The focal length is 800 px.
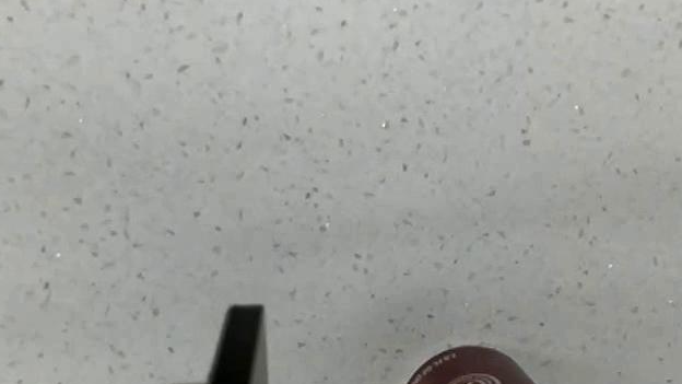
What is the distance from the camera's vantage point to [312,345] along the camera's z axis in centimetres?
31.4

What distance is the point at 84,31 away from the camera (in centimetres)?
28.3

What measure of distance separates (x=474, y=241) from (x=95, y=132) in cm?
14.9

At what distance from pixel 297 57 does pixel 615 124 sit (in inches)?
4.99

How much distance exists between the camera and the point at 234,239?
30.3 cm

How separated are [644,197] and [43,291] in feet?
0.78

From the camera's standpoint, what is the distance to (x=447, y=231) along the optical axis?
315 millimetres

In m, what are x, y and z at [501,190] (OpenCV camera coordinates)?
(0.063, 0.000, 0.315)

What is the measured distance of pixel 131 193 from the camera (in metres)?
0.29

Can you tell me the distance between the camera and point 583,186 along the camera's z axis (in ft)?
1.05

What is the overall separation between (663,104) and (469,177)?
0.269ft

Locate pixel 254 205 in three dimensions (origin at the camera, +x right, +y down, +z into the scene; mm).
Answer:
(-33, 5, 302)

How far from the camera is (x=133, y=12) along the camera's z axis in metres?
0.28

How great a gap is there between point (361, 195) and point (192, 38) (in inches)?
3.31

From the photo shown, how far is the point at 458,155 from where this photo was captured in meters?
0.31

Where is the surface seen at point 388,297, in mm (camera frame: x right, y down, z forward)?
(19, 42, 316)

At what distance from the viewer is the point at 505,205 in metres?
0.32

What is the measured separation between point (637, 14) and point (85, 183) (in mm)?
215
